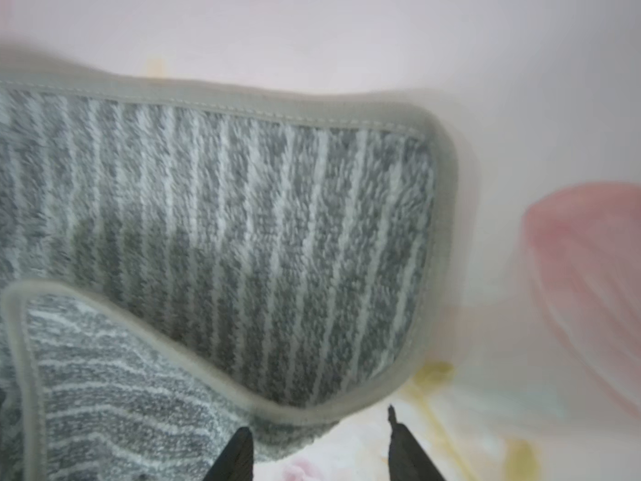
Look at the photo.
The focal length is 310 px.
To be in line with the dishcloth near (193, 213), the fingertips should slide 5.2 centimetres left.
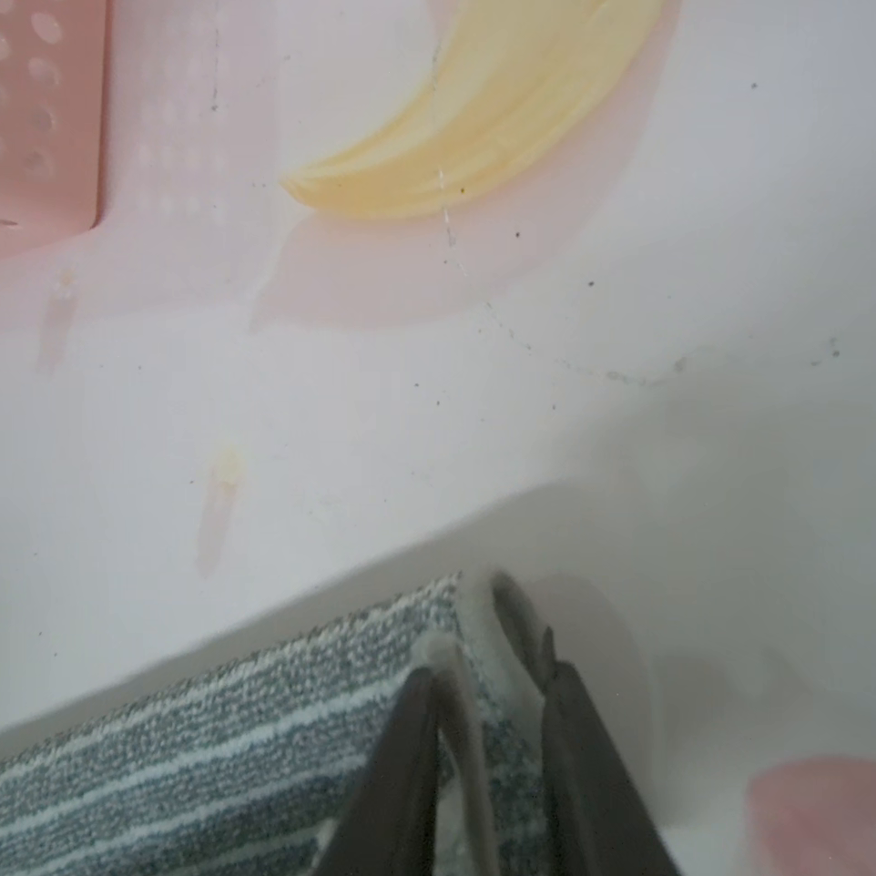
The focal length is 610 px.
To be in line with the dishcloth near (185, 765), the fingertips should slide 7.4 centimetres left.
